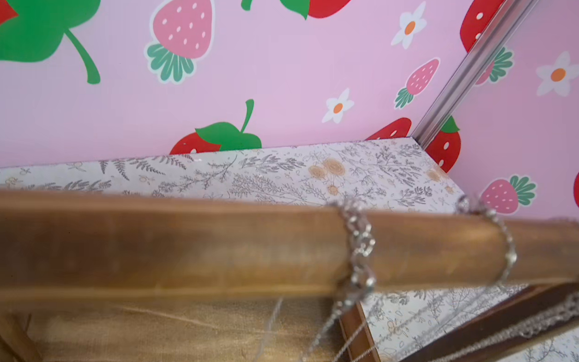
Looking at point 389,337 and point 354,171, what sits nearer the lens is point 389,337.
The distance from the camera to point 203,168 is 16.0 inches.
Looking through the camera, point 33,361 is about 7.8 inches away.
From the camera's viewpoint, the closer of point 114,265 and point 55,68 is point 114,265.
Seen from the camera, point 567,110 lies at a depth of 20.7 inches.
